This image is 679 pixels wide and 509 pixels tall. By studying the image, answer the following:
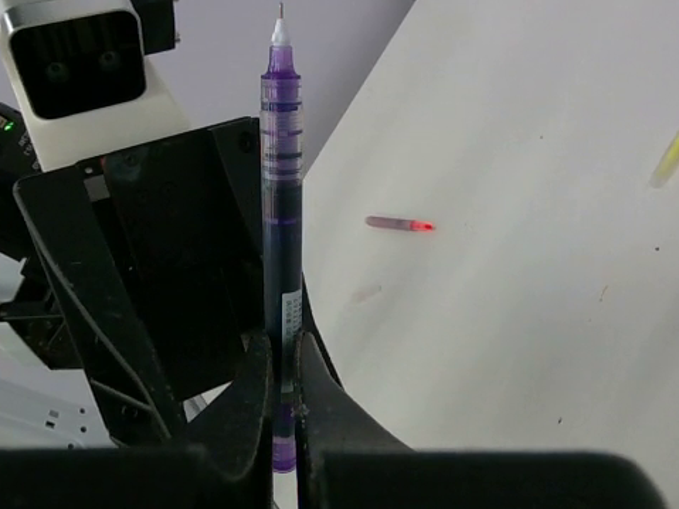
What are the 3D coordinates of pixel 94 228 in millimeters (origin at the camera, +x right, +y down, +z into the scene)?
(-80, -8, 175)

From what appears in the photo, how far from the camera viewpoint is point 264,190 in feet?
0.42

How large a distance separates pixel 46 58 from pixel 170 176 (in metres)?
0.06

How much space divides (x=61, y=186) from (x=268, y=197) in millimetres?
88

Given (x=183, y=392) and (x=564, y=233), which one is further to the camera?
(x=564, y=233)

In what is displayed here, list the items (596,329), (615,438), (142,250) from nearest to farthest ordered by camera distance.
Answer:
1. (142,250)
2. (615,438)
3. (596,329)

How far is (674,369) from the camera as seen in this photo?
13.90 inches

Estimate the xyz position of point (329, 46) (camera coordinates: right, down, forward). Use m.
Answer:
(-0.017, -0.328, 0.881)

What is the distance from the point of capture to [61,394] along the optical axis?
77.2 centimetres

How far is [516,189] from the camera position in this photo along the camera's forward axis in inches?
20.60

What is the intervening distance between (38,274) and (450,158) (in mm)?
449

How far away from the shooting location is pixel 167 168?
195mm

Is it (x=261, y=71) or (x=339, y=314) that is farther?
(x=261, y=71)

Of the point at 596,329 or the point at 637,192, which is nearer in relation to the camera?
the point at 596,329

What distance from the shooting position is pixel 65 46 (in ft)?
0.57

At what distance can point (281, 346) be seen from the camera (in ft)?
0.44

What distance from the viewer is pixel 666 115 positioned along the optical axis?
0.45 meters

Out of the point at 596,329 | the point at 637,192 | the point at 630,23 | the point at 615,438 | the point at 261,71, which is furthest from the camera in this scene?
the point at 261,71

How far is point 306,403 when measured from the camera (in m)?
0.10

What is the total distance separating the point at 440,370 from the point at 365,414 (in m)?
0.40

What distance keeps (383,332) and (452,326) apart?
8.1 centimetres

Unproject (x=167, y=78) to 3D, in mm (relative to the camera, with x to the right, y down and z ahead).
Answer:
(-242, -248, 768)

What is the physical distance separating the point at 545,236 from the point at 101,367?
15.32 inches
